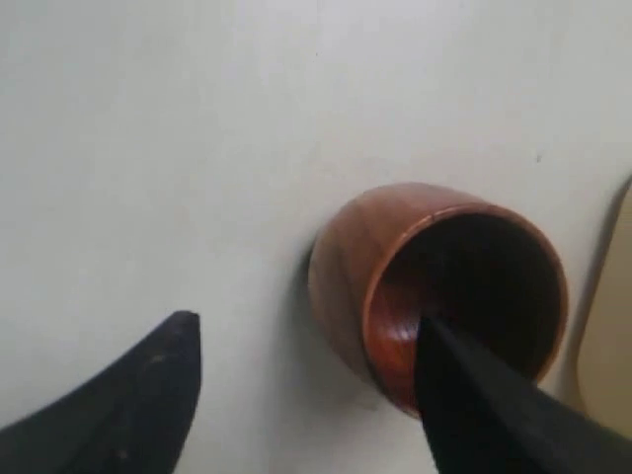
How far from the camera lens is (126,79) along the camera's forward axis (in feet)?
0.618

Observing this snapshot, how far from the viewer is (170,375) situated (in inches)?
3.76

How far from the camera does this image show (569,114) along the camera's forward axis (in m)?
0.231

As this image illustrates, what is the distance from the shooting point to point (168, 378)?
0.309 feet

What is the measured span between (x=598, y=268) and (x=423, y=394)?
6.72 inches

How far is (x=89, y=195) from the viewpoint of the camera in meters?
0.190

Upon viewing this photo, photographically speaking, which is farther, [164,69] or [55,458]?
[164,69]

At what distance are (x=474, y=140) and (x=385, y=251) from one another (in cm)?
10.7

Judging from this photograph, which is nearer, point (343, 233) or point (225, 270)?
point (343, 233)

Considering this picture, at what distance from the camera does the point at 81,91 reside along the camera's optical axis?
0.186 m

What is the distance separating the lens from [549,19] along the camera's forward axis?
22.4 centimetres

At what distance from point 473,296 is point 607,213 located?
103 mm

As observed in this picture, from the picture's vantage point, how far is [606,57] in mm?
232

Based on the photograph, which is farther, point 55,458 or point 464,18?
point 464,18

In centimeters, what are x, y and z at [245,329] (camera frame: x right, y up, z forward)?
(-2.9, -4.8, 20.7)

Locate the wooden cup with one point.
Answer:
[395, 257]

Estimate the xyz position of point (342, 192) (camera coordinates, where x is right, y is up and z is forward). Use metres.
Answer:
(0.012, 0.010, 0.210)

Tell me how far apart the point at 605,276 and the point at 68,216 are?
23.7cm
